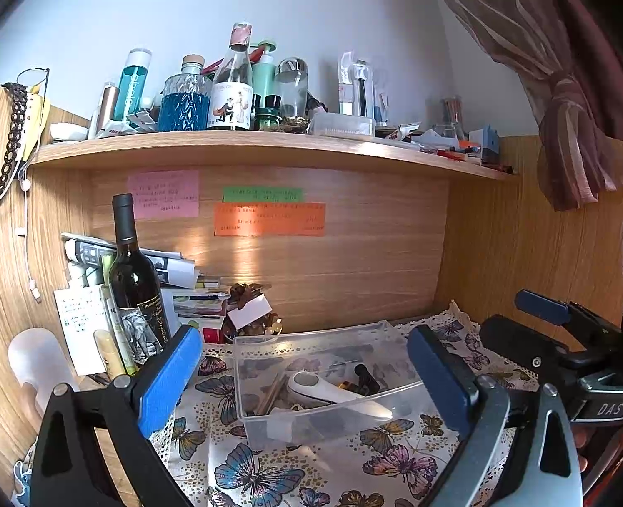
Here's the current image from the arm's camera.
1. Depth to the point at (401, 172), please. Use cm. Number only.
44
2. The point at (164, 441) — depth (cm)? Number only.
21
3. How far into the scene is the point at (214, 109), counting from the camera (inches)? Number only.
9
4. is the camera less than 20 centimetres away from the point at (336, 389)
no
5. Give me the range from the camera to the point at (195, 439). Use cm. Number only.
23
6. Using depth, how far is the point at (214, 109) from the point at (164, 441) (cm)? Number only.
40
